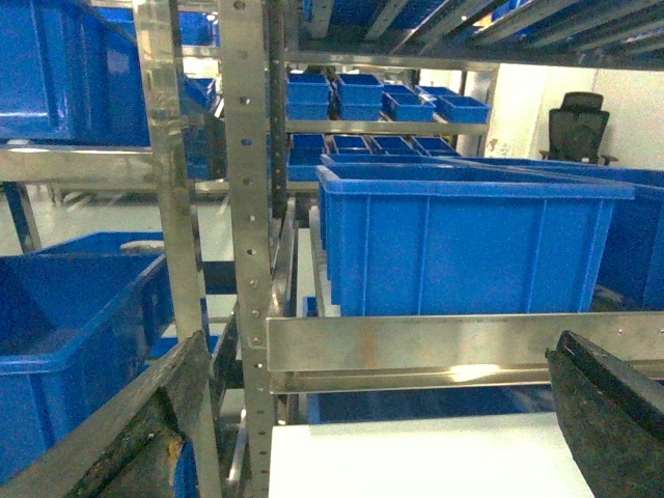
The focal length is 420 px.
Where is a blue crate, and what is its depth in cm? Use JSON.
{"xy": [432, 217], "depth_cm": 46.4}
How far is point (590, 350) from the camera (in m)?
0.09
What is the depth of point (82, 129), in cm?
50.8
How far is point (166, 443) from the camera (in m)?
0.08
